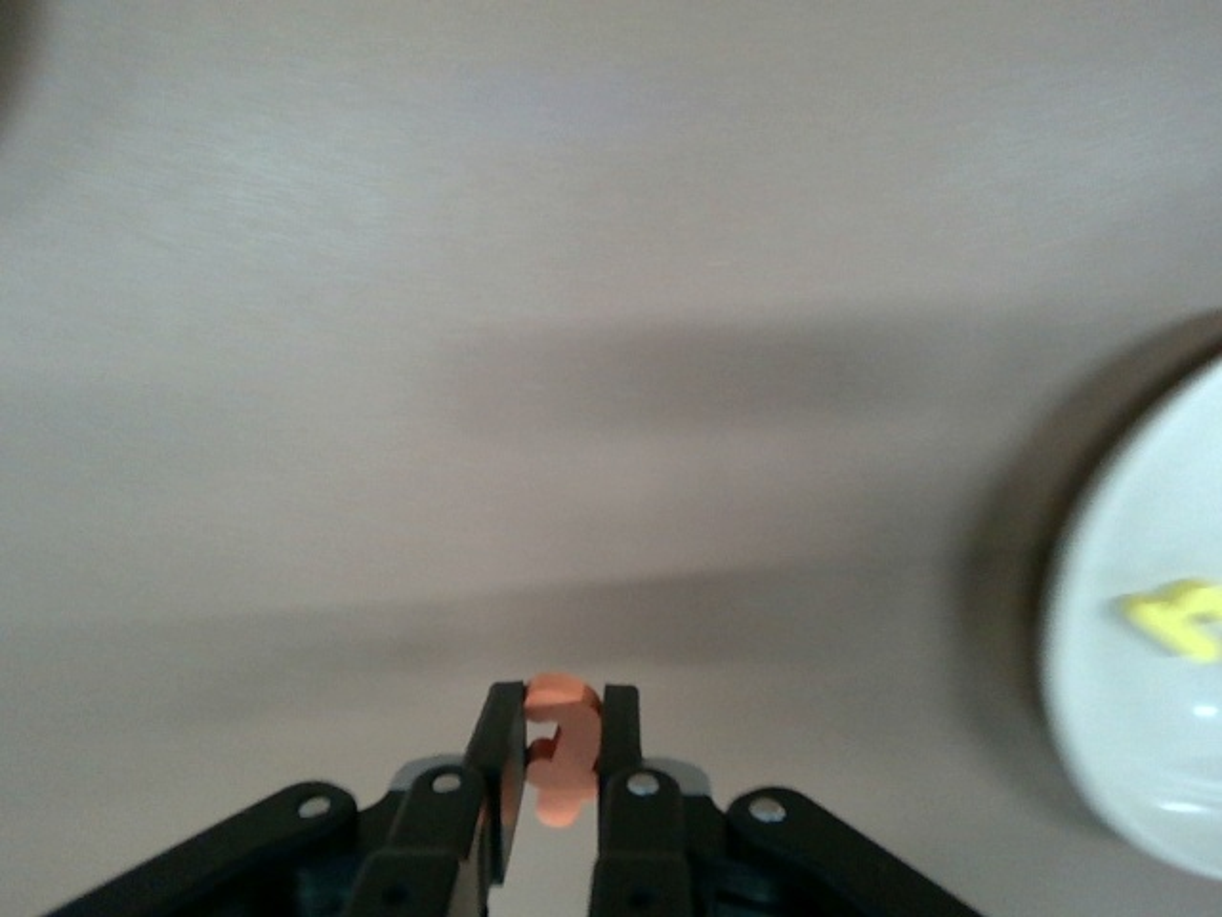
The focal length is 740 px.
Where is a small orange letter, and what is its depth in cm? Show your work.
Pixel: (556, 749)
Edge pixels: (561, 672), (569, 823)
Span in the image = sqrt((569 - 561)**2 + (823 - 672)**2) = 151 px
Real span ~ 3.2 cm
Depth = focal length * real span / span in the image = 740 * 3.2 / 151 = 15.7 cm
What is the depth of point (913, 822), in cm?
26.6
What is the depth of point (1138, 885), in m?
0.276
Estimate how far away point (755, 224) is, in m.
0.216
